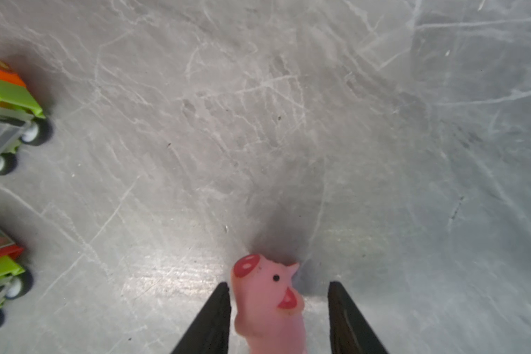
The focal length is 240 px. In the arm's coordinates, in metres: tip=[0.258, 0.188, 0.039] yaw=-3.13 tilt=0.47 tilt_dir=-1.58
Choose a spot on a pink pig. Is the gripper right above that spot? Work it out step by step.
Pink pig: at (269, 320)
Going straight down, the gripper lands at: (281, 291)
Error right in the image ≈ -0.004 m
Error up in the image ≈ -0.010 m
Image right, in the arm's axes = (cos(yaw), sin(yaw)) = (cos(-3.13), sin(-3.13)) = (-1.000, -0.012)
Image up, in the arm's axes = (-sin(yaw), cos(yaw)) = (0.012, -1.000)
Move = error right × image right + error up × image up = -0.004 × (-1.000, -0.012) + (-0.010) × (0.012, -1.000) = (0.004, 0.010) m
Target = tip + move = (0.258, 0.188) + (0.004, 0.010) = (0.262, 0.198) m
Length of the move = √(0.004² + 0.010²) = 0.011 m
Lined up (within 0.02 m)? 0.011 < 0.02, so yes
